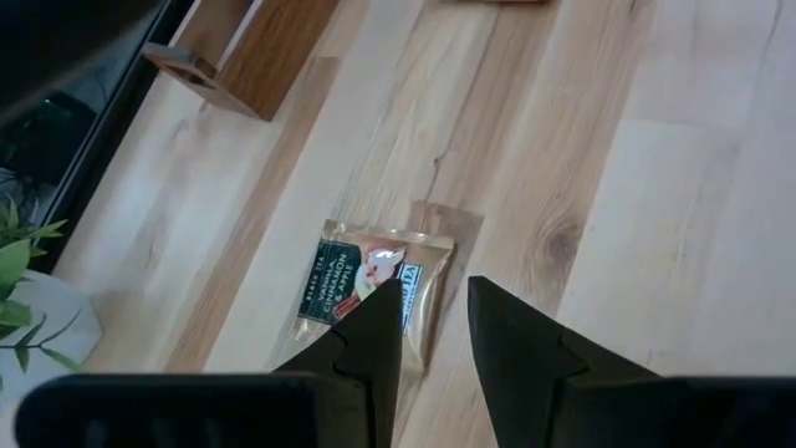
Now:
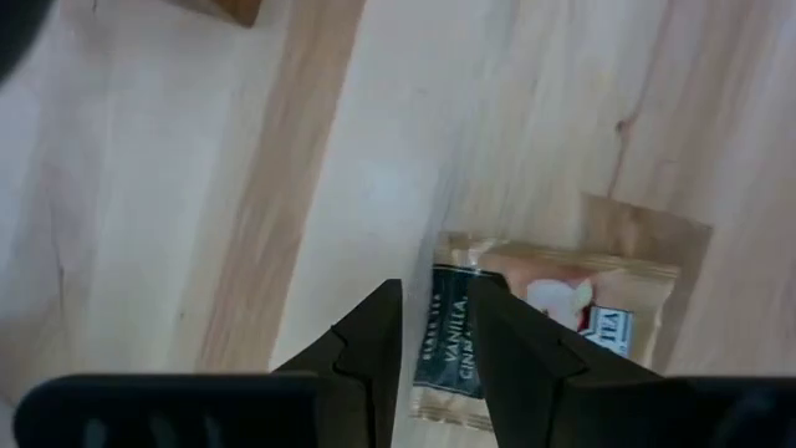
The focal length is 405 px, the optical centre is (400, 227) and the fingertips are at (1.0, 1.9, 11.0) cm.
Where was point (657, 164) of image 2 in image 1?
[454, 181]
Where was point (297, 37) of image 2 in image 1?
[288, 128]
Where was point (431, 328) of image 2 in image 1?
[314, 278]
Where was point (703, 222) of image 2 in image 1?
[478, 214]
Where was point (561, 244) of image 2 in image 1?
[397, 228]
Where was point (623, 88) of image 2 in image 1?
[440, 140]
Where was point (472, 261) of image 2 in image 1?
[339, 237]
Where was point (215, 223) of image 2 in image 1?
[228, 222]
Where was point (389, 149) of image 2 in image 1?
[317, 179]
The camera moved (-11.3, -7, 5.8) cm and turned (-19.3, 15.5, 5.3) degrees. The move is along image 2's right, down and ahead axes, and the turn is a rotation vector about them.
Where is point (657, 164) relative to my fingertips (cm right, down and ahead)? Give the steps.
Same point in image 1: (454, 181)
Lens distortion: small
With the camera's turn undone = (454, 181) rotated by (19.3, -15.5, -5.3) degrees = (331, 30)
Disparity in x = 331 - 657 = -326 px
Pixels from centre = 331 - 400 = -69 px
Depth = (focal length * move right - pixels from centre * move ahead) / disparity = (405 * (-11.3) - (-69) * 5.8) / (-326) = (-4576.5 - (-400.2)) / (-326) = -4176.3 / (-326) = 12.8 cm
Right of the camera = (x - centre x) * depth / focal length = (657 - 400) * 12.8 / 405 = 8.1 cm
Down from the camera = (y - centre y) * depth / focal length = (164 - 227) * 12.8 / 405 = -2.0 cm
From the fingertips = (right, down, depth) - fingertips = (8.1, -2.0, 12.8) - (1.0, 1.9, 11.0) = (7.1, -3.9, 1.8) cm
Is that point where the fingertips would close? no
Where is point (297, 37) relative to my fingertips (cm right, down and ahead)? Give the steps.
Same point in image 1: (288, 128)
Lens distortion: small
With the camera's turn undone = (288, 128) rotated by (19.3, -15.5, -5.3) degrees = (104, -44)
Disparity in x = 104 - 297 = -193 px
Pixels from centre = 104 - 400 = -296 px
Depth = (focal length * move right - pixels from centre * move ahead) / disparity = (405 * (-11.3) - (-296) * 5.8) / (-193) = (-4576.5 - (-1716.8)) / (-193) = -2859.7 / (-193) = 14.8 cm
Right of the camera = (x - centre x) * depth / focal length = (297 - 400) * 14.8 / 405 = -3.8 cm
Down from the camera = (y - centre y) * depth / focal length = (37 - 227) * 14.8 / 405 = -6.9 cm
From the fingertips = (right, down, depth) - fingertips = (-3.8, -6.9, 14.8) - (1.0, 1.9, 11.0) = (-4.8, -8.8, 3.8) cm
Is that point where the fingertips would close? no
